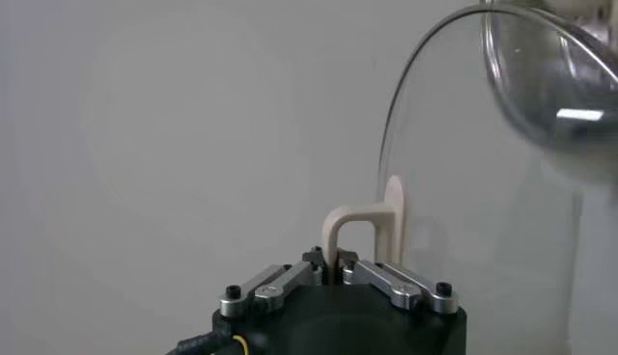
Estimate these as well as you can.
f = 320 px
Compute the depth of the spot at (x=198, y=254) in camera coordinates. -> Roughly 636 millimetres from the viewpoint.
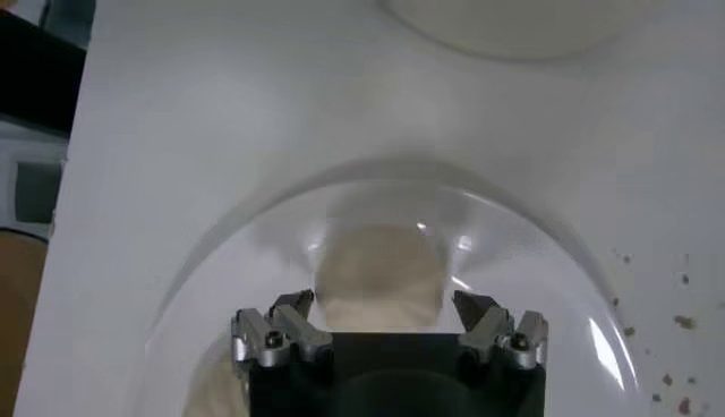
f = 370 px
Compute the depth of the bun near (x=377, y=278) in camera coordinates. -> Roughly 243 millimetres from the viewpoint.
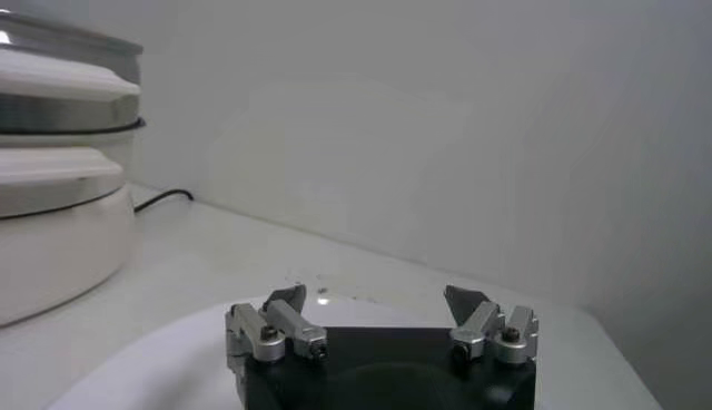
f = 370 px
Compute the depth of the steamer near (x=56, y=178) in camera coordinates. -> Roughly 245 millimetres from the viewpoint.
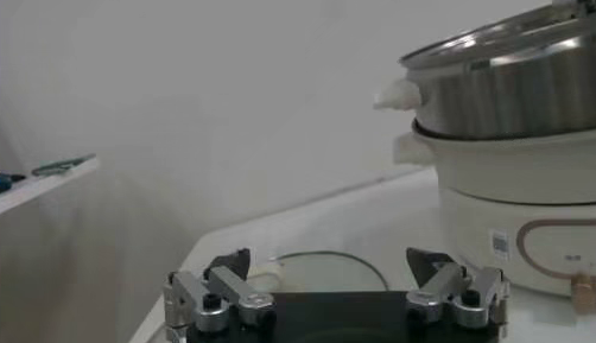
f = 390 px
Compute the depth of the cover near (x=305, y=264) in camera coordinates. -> Roughly 522 millimetres from the viewpoint.
